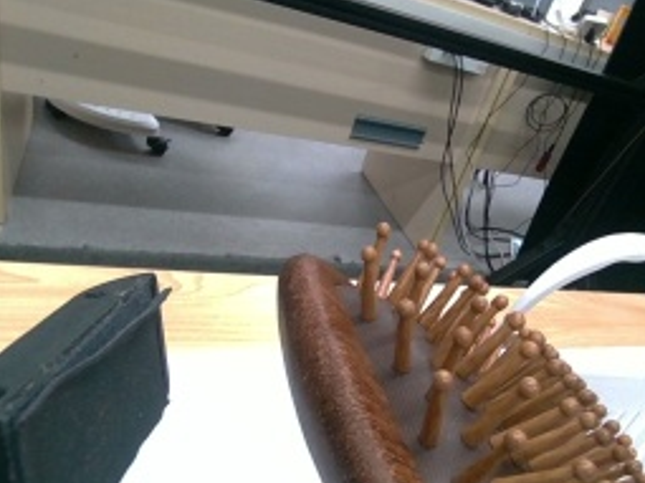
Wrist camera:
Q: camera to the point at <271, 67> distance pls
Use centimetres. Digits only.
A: 128.5
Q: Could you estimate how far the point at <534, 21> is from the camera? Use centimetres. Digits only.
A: 147.6
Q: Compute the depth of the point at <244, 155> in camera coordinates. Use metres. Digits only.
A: 1.972
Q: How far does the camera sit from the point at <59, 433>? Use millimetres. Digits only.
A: 62
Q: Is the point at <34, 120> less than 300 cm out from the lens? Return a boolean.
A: True
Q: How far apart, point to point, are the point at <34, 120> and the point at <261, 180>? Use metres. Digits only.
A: 0.719
